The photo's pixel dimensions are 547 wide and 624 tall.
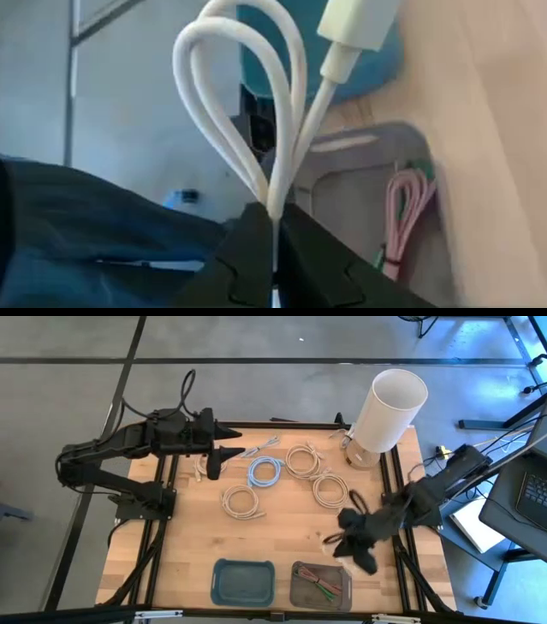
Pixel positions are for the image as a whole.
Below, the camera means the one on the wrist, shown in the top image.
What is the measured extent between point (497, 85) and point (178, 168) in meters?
1.431

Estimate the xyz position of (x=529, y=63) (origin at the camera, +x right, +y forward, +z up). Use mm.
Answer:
(202, 357, 72)

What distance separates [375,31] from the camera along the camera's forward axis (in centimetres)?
10.4

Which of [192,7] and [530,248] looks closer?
[530,248]

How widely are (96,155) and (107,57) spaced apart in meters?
0.520

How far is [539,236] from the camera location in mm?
330

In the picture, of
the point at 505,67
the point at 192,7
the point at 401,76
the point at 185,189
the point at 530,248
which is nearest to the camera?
the point at 530,248

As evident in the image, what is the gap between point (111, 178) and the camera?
74.53 inches

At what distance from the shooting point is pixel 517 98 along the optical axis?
35.6 centimetres

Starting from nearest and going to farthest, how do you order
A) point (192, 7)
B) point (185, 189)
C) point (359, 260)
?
point (359, 260) → point (185, 189) → point (192, 7)

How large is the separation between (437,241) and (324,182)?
114 millimetres

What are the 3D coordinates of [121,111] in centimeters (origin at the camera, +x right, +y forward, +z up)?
(-72.3, 196.1, 19.9)

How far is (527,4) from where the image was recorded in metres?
0.367

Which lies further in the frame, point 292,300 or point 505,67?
point 505,67

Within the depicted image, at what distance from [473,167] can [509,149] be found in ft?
0.097

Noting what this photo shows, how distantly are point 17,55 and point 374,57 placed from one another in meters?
2.940

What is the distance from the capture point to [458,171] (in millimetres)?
368

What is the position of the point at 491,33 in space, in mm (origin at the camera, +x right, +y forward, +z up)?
(183, 377, 102)

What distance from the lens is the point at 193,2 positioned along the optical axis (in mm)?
1854

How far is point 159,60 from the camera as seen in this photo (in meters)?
1.893

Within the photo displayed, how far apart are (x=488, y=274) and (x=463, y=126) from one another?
119 mm

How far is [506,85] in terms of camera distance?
0.362 metres
